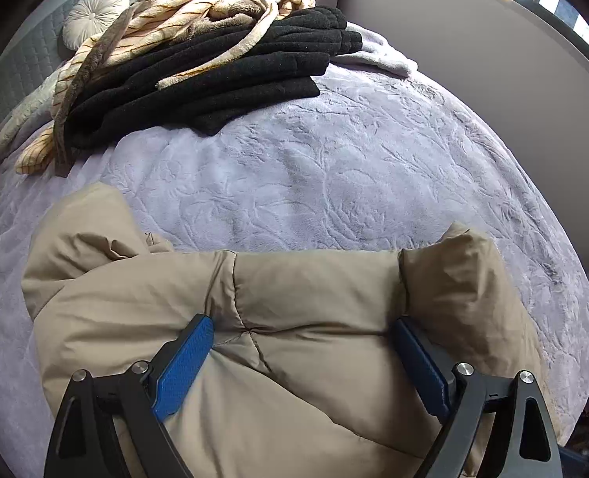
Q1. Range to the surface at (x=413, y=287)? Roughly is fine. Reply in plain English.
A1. The depth is 11 centimeters.

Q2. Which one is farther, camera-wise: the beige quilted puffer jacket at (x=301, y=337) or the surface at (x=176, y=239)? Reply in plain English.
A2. The surface at (x=176, y=239), by depth.

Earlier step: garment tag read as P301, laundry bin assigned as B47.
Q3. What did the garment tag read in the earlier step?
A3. P301

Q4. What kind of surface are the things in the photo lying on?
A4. A bed or similar soft surface with a textured cover

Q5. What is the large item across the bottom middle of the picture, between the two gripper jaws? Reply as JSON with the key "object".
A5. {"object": "beige padded jacket"}

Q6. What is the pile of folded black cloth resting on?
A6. A pale lilac bedspread

